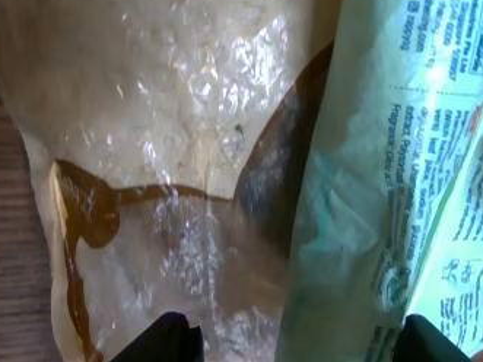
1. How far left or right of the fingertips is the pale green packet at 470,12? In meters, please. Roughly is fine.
0.04 m right
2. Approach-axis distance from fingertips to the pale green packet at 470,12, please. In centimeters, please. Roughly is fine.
2 cm
